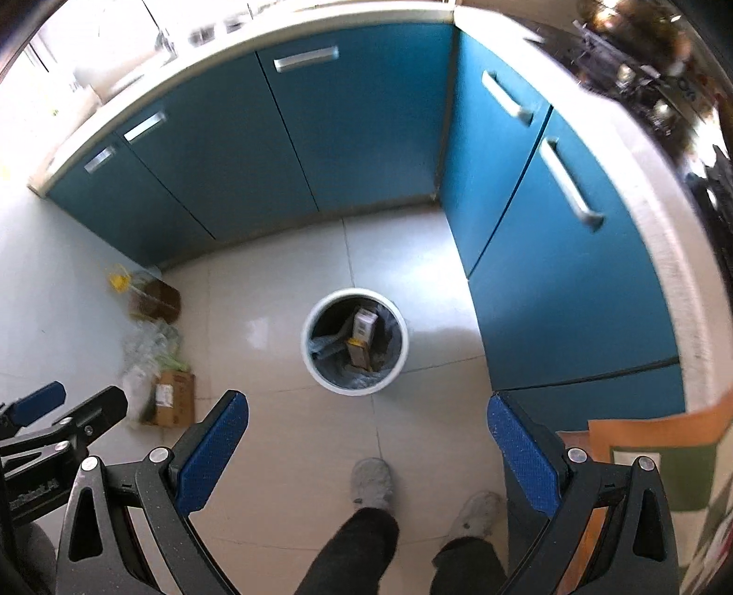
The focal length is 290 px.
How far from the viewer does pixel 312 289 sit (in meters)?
0.964

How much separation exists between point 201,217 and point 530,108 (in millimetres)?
947

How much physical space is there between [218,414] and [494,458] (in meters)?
0.910

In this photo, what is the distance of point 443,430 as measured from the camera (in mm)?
780

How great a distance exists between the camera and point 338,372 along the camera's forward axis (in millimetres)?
714

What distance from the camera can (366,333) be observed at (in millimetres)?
734

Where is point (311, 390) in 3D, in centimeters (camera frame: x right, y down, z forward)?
(-17.2, 28.9, 85.6)

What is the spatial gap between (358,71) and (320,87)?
0.088 m

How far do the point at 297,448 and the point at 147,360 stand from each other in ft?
1.931

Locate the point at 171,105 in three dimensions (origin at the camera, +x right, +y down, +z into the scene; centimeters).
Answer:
(-42.9, -43.3, 42.1)

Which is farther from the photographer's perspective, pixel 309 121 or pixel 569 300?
pixel 309 121

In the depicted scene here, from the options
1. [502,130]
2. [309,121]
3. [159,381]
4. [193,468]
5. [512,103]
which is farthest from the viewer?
[159,381]

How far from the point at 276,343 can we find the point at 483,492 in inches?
32.71

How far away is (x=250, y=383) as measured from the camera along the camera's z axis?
2.884 feet

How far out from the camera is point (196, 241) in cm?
94.9

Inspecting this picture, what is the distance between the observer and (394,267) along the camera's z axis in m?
0.959

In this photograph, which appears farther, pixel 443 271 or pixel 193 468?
pixel 443 271

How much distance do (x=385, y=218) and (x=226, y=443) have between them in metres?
1.006

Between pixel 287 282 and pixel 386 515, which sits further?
pixel 287 282

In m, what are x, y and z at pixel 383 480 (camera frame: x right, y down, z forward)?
(0.048, 0.516, 0.697)

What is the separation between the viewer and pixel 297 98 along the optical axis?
20.38 inches

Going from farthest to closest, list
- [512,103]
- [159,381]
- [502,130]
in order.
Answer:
[159,381], [502,130], [512,103]

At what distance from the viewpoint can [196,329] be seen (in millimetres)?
962
